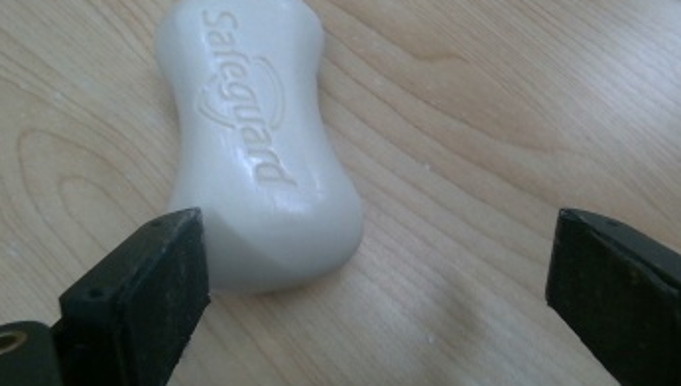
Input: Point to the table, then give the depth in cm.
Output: <536, 99>, 15.6cm
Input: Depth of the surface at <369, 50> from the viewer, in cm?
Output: 16.0cm
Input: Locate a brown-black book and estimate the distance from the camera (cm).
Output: no brown-black book visible
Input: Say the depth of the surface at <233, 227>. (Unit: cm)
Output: 9.8cm
